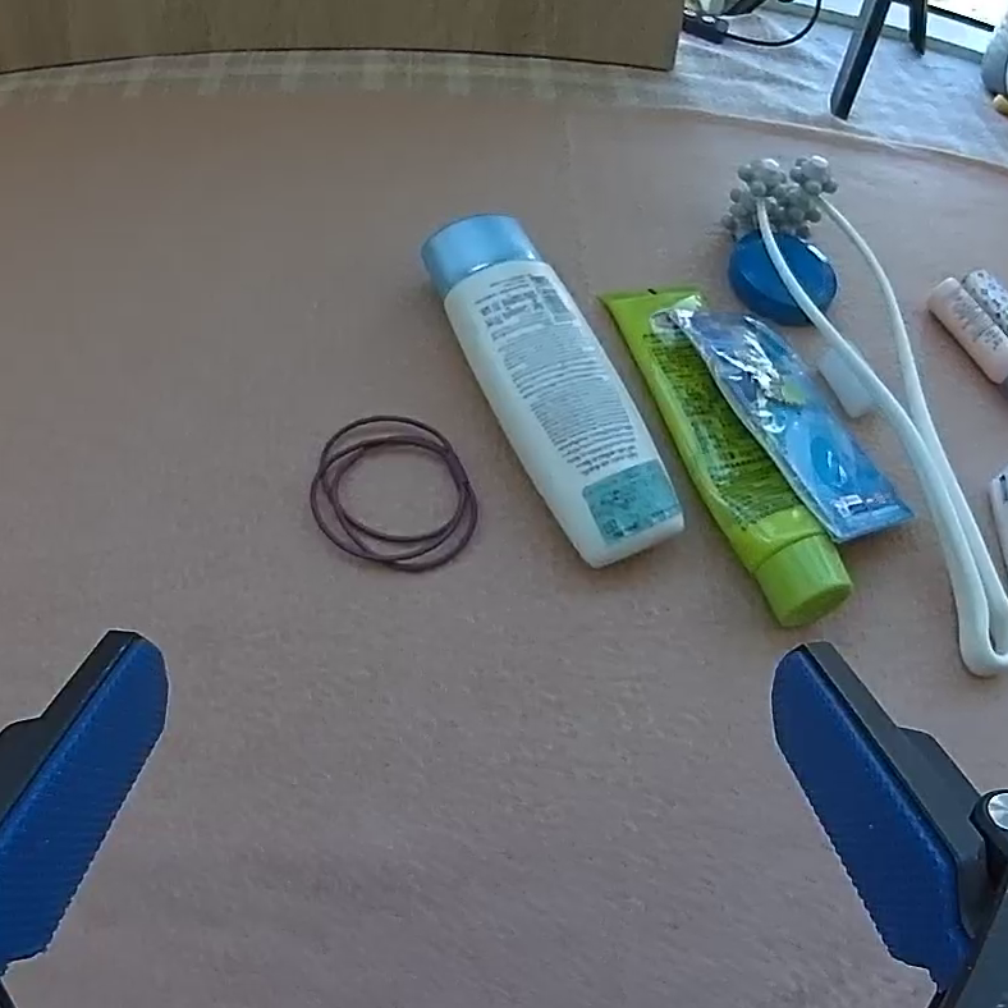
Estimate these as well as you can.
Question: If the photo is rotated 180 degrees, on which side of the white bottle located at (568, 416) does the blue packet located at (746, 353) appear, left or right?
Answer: left

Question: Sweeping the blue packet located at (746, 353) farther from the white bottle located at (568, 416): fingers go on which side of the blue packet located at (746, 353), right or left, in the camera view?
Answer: left

